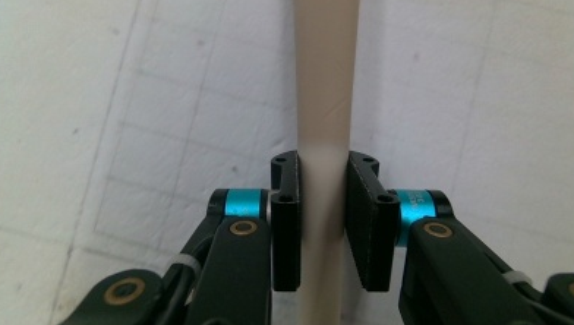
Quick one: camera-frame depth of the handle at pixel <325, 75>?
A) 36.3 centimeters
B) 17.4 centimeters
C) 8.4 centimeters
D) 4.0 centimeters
C) 8.4 centimeters
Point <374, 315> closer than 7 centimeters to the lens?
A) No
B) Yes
A) No
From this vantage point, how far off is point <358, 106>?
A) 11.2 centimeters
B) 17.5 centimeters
A) 11.2 centimeters
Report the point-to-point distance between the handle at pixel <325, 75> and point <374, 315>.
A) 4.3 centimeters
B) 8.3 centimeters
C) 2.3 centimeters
B) 8.3 centimeters
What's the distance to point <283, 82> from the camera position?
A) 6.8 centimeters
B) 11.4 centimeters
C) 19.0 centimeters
B) 11.4 centimeters
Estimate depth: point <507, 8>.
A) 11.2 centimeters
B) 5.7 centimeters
A) 11.2 centimeters
